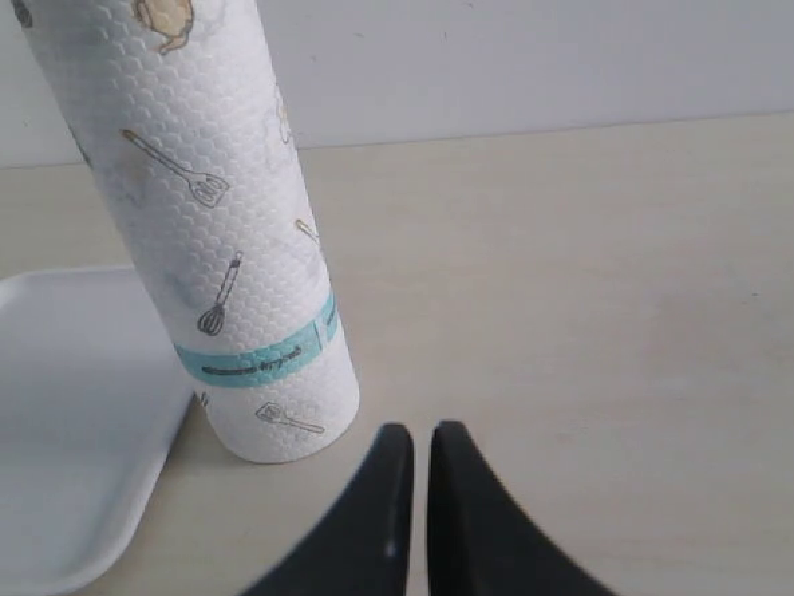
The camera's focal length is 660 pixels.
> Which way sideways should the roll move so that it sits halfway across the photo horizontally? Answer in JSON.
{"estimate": "right"}
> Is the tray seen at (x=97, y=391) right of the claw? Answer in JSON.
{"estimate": false}
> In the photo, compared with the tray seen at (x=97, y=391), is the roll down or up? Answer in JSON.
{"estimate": "up"}
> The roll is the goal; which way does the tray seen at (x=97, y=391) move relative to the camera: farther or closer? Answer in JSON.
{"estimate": "closer"}
